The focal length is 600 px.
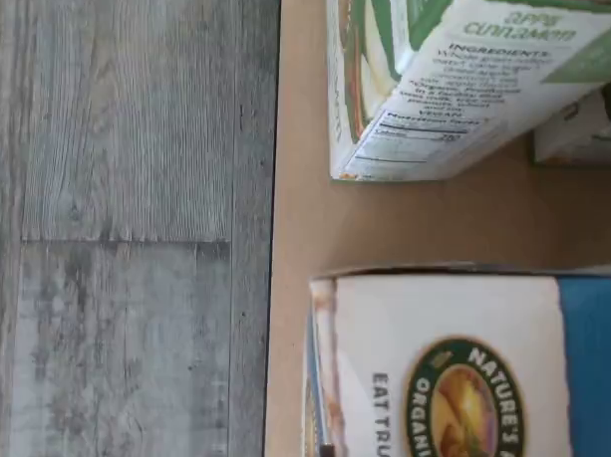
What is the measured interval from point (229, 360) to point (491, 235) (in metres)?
0.182

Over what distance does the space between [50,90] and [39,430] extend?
219 mm

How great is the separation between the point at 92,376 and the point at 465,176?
0.259 metres

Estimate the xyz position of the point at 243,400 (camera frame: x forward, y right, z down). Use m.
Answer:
(0.385, -0.040, 0.110)

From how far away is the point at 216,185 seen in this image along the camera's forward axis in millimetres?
402

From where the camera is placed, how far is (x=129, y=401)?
381mm

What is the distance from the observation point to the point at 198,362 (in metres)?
0.386

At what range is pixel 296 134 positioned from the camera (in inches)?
12.87

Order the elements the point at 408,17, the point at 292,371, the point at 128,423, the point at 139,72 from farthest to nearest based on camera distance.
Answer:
the point at 139,72
the point at 128,423
the point at 292,371
the point at 408,17

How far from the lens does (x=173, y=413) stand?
0.381m

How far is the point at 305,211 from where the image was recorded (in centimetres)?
32.2

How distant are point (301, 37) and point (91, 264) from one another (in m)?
0.195

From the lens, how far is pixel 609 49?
0.148m

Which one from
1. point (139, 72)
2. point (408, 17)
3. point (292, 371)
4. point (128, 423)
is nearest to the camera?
point (408, 17)

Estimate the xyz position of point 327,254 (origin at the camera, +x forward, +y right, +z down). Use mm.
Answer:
(320, 12, 14)

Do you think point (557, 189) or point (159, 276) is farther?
point (159, 276)

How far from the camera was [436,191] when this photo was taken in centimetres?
32.5

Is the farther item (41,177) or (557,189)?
(41,177)

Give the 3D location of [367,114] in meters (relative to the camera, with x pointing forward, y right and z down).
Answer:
(0.216, 0.022, -0.041)

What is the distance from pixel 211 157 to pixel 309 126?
3.96 inches

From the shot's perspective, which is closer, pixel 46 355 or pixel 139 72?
pixel 46 355

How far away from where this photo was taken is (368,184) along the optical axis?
32.4 centimetres

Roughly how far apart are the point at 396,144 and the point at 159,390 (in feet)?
0.773
